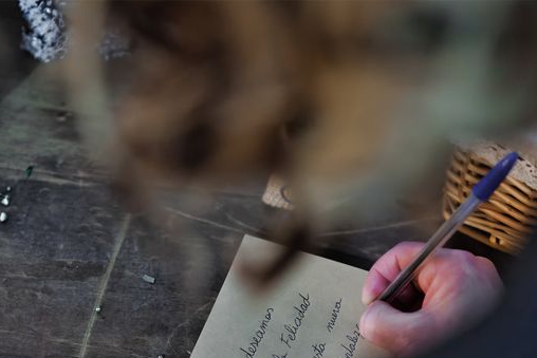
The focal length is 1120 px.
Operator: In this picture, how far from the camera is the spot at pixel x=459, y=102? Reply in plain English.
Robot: The distance from the camera to the spot at pixel x=459, y=102 is 0.790 metres.
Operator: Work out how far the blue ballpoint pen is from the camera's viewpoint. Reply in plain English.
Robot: In camera coordinates, the blue ballpoint pen has a depth of 0.701 metres.
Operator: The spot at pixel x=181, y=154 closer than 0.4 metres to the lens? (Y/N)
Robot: N
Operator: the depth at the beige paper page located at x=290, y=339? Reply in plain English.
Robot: In this image, the depth of the beige paper page located at x=290, y=339 is roughly 0.770 metres.
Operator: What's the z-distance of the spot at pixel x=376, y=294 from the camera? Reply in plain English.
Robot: The distance from the camera to the spot at pixel x=376, y=294 is 0.762 metres.
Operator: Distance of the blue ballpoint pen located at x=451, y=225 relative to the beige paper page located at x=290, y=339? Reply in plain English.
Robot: The segment joining the beige paper page located at x=290, y=339 and the blue ballpoint pen located at x=451, y=225 has a length of 0.140 metres.
